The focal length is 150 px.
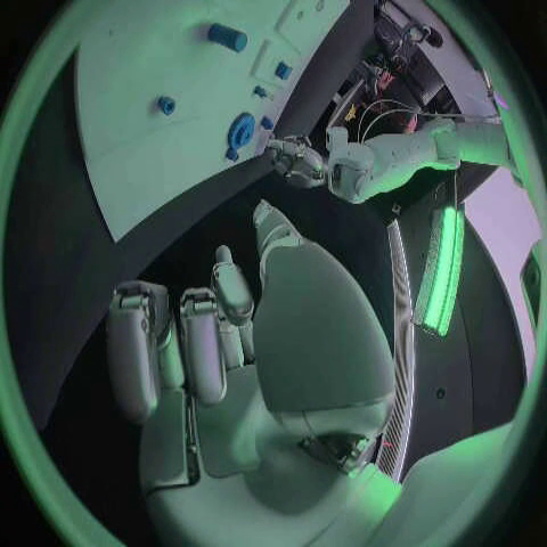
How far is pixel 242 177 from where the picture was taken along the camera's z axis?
408 millimetres

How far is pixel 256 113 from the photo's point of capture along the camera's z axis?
23.7 centimetres

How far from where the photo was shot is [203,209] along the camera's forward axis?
34.1 cm

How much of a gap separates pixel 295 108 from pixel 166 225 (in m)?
0.41

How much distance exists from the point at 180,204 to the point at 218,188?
0.11 metres

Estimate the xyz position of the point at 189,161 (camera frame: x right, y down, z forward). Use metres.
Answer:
(-0.122, -0.137, 0.193)

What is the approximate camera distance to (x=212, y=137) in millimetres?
197

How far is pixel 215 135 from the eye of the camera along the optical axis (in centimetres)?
19.9

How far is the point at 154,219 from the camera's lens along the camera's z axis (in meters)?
0.21

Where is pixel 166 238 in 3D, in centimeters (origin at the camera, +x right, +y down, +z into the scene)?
(-21.4, -5.7, 27.5)

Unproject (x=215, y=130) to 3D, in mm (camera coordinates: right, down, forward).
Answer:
(-83, -178, 192)

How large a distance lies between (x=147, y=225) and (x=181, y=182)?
8.1cm

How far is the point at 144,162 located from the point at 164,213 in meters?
0.11

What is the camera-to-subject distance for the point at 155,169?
146 millimetres

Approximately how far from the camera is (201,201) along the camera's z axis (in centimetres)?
30.9

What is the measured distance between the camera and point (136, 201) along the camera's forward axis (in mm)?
148

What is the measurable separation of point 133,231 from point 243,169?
297mm
